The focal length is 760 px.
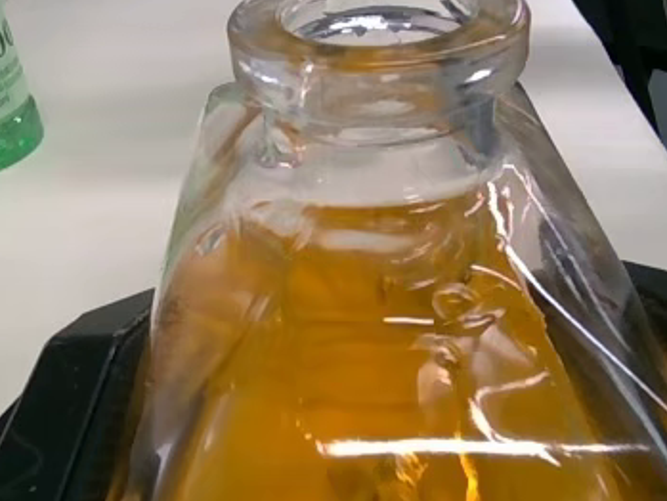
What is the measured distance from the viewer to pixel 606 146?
1.052ft

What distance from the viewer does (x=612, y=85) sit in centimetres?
36.5

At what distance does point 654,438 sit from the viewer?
6.5cm

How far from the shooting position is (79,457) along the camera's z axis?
0.063m

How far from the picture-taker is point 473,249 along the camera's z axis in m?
0.079

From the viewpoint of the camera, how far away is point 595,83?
1.213 ft

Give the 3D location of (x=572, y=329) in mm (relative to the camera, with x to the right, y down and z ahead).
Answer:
(23, 8, 73)

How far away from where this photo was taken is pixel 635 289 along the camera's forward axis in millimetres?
80

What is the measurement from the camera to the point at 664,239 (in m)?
0.269

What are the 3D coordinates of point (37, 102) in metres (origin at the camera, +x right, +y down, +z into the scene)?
(-0.162, -0.081, 0.403)

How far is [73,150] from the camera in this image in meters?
0.357

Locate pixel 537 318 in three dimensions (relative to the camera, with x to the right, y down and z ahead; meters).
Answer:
(0.020, 0.007, 0.074)
